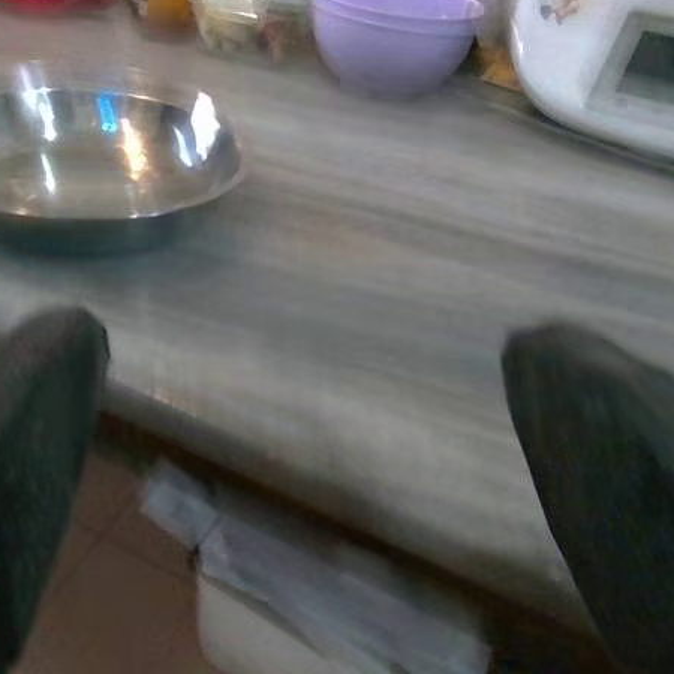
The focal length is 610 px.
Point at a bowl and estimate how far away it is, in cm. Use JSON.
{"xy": [375, 59], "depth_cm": 47.7}
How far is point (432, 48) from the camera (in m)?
0.472
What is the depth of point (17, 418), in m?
0.067
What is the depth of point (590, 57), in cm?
44.8
